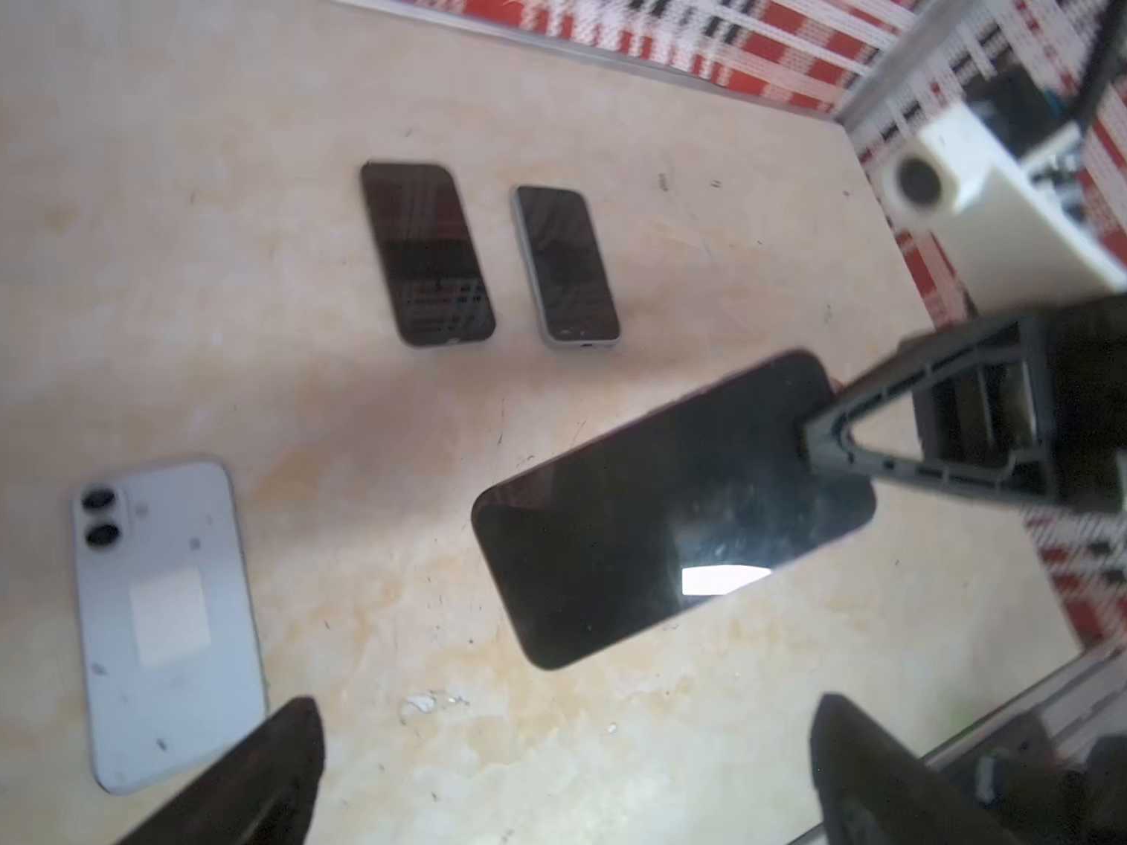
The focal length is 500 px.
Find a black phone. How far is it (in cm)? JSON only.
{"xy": [564, 265], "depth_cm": 43.4}
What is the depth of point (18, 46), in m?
0.332
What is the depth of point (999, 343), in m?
0.173
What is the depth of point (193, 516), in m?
0.279
